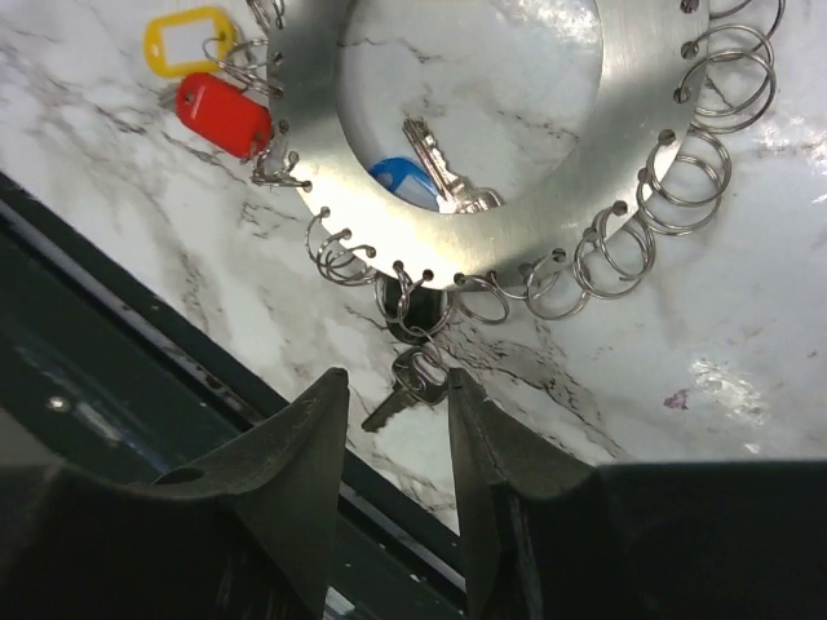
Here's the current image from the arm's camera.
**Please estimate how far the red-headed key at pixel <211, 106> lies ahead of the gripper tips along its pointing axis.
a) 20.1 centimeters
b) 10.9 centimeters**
b

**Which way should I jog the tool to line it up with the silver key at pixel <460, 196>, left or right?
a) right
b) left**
a

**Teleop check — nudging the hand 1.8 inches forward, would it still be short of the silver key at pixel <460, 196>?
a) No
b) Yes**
b

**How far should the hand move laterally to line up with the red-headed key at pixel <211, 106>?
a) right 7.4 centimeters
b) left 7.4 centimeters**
b

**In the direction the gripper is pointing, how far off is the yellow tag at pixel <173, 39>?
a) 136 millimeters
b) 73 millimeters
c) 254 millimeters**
a

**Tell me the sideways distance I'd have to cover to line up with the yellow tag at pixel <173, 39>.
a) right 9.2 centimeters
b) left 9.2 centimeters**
b

